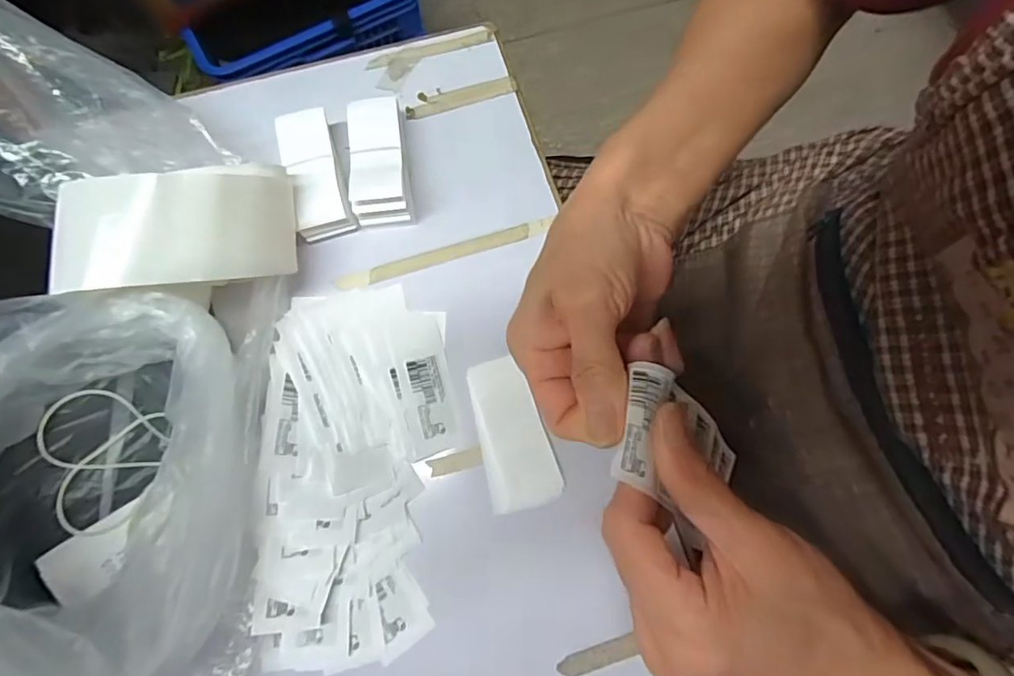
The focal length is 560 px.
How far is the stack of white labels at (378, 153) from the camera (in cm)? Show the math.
Endpoints: (369, 98), (382, 225)
Actual size ≈ 7.9 cm
Size in the image = sqrt((382 - 369)^2 + (225 - 98)^2) = 128 px
Depth = focal length * actual size / size in the image = 560 * 7.9 / 128 = 34.6 cm
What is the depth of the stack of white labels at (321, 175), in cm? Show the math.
Endpoints: (294, 112), (329, 237)
Actual size ≈ 8.0 cm
Size in the image = sqrt((329 - 294)^2 + (237 - 112)^2) = 130 px
Depth = focal length * actual size / size in the image = 560 * 8.0 / 130 = 34.5 cm
